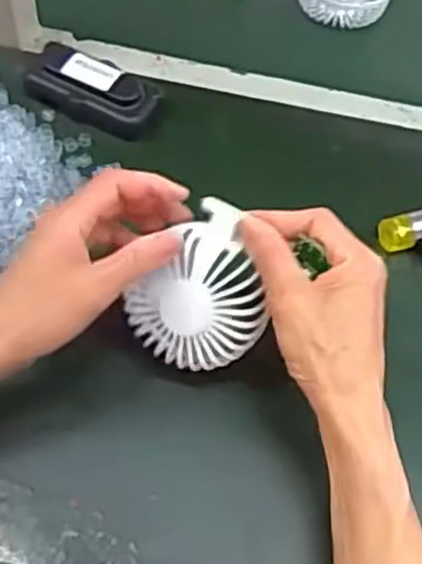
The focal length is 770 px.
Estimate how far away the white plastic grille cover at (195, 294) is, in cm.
46.3
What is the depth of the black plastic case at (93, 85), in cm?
59.5
